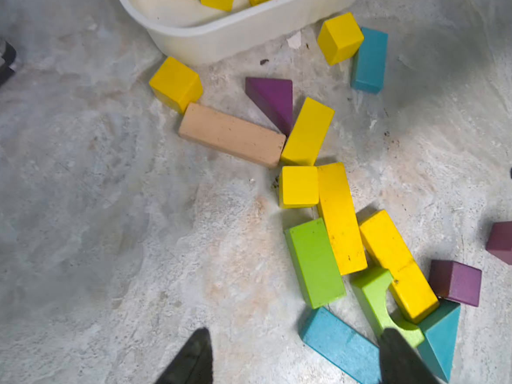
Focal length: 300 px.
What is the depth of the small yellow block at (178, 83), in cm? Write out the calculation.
Real size ≈ 3.4 cm
Endpoints: (164, 102), (190, 68)
Apparent size = √((190 − 164)² + (102 − 68)²) = 43 px
Distance = focal length × real size ÷ apparent size = 300 × 3.4 ÷ 43 = 23.7 cm
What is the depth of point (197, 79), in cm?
25.2
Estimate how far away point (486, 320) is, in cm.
27.5
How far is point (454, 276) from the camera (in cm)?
24.8
